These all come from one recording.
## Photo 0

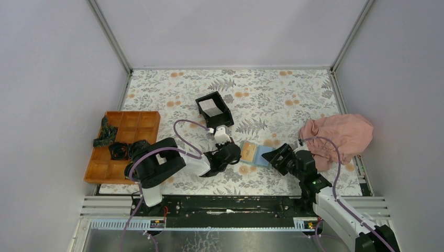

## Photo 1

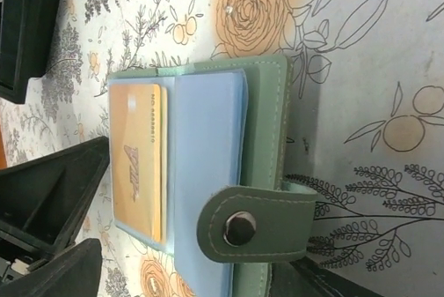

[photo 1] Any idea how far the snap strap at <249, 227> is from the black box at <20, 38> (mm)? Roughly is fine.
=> 275 mm.
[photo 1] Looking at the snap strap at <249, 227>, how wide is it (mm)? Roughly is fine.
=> 20 mm.
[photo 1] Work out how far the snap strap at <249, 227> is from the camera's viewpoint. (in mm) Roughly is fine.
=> 98 mm.
